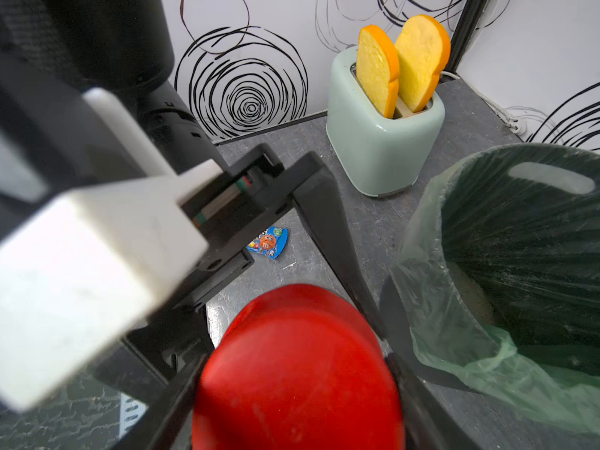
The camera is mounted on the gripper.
Point (482,182) lies at roughly 26.5 centimetres from the camera.
The image puts point (188,356) at a depth of 11.5 centimetres.
Measured from the camera, point (534,298) sits behind point (526,388) by 13.7 centimetres.
Looking through the camera, point (185,59) is about 50.3 centimetres away.
Of the pair point (313,22) and point (321,340), the one farther out is point (313,22).
